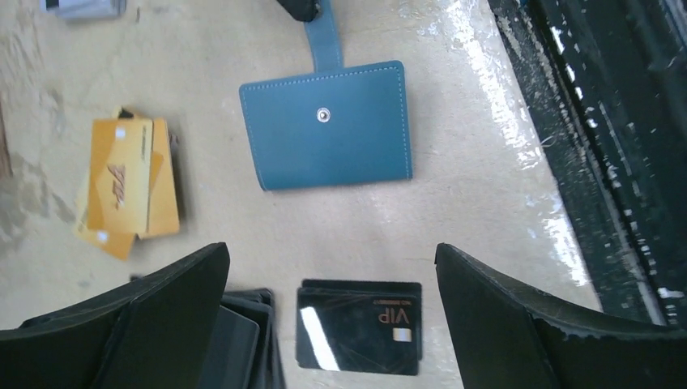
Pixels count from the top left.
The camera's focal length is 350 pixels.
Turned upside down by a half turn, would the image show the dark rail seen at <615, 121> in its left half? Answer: Yes.
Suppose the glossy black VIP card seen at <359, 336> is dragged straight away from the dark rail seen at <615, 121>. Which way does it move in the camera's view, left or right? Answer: Left.
